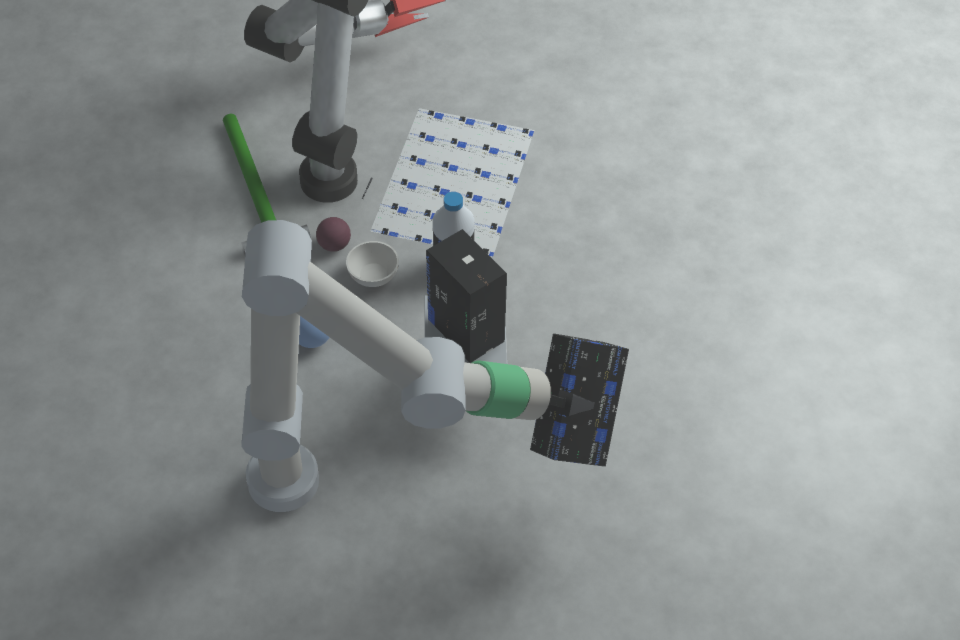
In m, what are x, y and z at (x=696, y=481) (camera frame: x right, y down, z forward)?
(0.318, 0.237, 2.247)

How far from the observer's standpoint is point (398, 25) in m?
2.73

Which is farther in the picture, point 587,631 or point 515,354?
point 515,354

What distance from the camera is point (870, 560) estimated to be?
2.17 meters

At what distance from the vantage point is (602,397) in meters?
2.07

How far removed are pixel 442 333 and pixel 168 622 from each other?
56.9 cm

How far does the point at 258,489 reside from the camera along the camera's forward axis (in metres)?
2.19

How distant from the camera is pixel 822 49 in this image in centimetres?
281.0

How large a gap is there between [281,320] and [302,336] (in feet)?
1.52

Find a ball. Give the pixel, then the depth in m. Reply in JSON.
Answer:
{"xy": [333, 234], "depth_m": 2.464}

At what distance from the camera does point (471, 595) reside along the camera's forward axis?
83.92 inches

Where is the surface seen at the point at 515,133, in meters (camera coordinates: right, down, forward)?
(0.062, -0.326, 2.673)

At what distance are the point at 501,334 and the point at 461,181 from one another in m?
0.45

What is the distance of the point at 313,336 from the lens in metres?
2.34

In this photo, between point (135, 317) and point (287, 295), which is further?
point (135, 317)

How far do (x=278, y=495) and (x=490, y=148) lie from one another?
78.1cm

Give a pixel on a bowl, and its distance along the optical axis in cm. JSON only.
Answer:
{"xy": [372, 263], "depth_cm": 248.7}

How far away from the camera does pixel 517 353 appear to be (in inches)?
93.90

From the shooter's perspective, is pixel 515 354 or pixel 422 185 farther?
pixel 422 185
